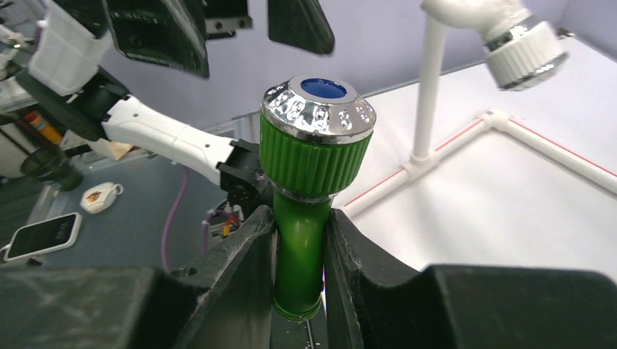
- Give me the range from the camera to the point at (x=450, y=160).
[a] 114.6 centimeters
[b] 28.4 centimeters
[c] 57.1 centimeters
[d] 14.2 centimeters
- [c] 57.1 centimeters
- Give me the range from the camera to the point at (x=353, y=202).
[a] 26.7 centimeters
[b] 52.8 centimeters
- [b] 52.8 centimeters
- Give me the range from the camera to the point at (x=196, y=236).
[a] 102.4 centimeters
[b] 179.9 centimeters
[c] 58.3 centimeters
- [c] 58.3 centimeters
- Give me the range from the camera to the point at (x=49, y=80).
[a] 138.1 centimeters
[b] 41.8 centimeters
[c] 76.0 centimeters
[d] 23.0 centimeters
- [b] 41.8 centimeters
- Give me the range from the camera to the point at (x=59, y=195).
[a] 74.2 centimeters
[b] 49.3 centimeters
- [a] 74.2 centimeters
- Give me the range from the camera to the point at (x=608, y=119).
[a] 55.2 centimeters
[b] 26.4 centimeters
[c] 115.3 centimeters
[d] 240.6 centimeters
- [a] 55.2 centimeters
